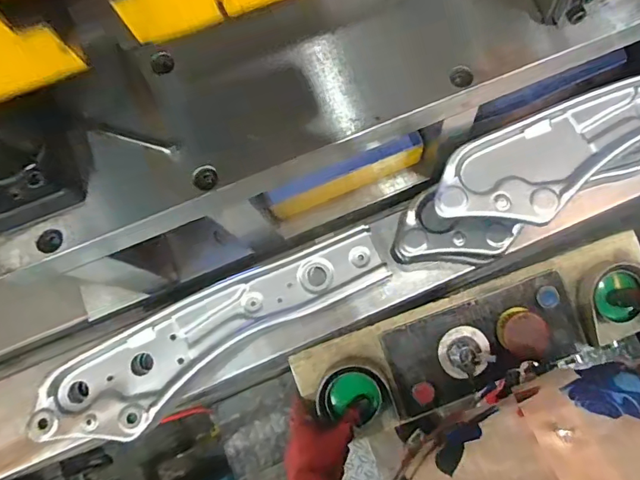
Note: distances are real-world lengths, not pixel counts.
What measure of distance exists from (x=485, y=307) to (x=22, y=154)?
514mm

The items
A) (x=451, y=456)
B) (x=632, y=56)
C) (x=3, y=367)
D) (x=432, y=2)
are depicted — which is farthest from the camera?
(x=3, y=367)

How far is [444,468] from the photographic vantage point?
0.28 meters

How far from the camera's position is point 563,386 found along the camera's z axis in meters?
0.27

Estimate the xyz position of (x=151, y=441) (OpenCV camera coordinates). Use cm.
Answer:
(-57.1, 71.1, 177.9)

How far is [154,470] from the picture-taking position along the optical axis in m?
1.77

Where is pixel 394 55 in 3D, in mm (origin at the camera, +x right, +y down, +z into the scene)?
(81, -194, 497)

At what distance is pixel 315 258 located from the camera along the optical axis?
1.963 ft

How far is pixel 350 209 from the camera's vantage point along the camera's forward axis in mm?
623

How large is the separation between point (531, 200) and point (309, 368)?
0.35 m

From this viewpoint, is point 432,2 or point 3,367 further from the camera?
point 3,367

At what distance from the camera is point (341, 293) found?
59.0 centimetres

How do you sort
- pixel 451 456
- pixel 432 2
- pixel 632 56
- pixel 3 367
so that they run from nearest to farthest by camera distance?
pixel 451 456 < pixel 432 2 < pixel 632 56 < pixel 3 367

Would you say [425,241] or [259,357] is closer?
[425,241]

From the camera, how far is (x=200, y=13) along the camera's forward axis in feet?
0.64

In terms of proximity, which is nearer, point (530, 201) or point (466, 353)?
point (530, 201)

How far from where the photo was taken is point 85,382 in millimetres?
601

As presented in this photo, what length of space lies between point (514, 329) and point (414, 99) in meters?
0.32

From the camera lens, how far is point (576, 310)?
60.2 cm

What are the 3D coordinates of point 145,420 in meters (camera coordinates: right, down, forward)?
(-0.191, 0.204, 0.574)

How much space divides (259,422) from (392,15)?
3.927ft

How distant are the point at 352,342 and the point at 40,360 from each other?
16.71 inches

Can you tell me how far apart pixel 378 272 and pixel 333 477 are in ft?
0.78
